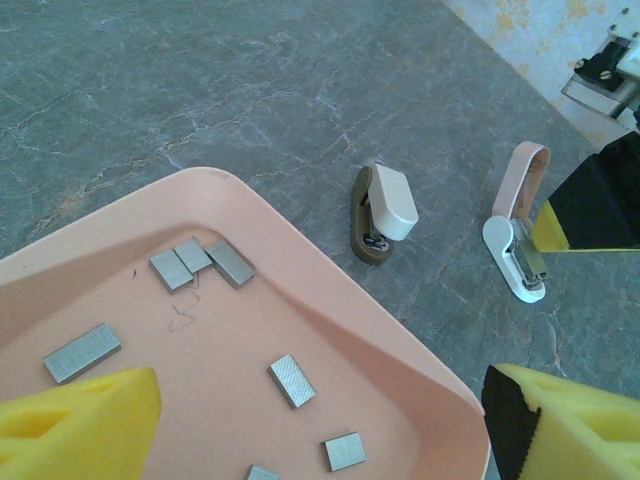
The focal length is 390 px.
Input: how far apart point x=512, y=139 and the staples at x=290, y=380
Give it in m. No need to be exact. Leave out the unit.
Output: 0.37
Input: Which is closer to where the photo was taken from, the staples at x=290, y=380 or point x=512, y=139?
Output: staples at x=290, y=380
Input: does point x=443, y=253 sit closer to the lens than point x=372, y=133 does
Output: yes
Input: Quick one: depth of point x=549, y=241? Give it in m. No need to be exact. Leave out the unit.
Output: 0.26
Input: Quick one: point x=518, y=183 or point x=80, y=303, which is farther out from the camera?
Output: point x=518, y=183
Input: Is the separation between point x=427, y=268 and the camera under 0.1 m?
Output: no
Input: Estimate, in the real 3D scene, the distance from point x=427, y=268 to point x=372, y=133. Give it in m. No need to be exact. Leave out the unit.
Output: 0.13
Input: From point x=443, y=253, how far is point x=518, y=183? Give it in m. No need to be exact. Leave out the unit.
Output: 0.07
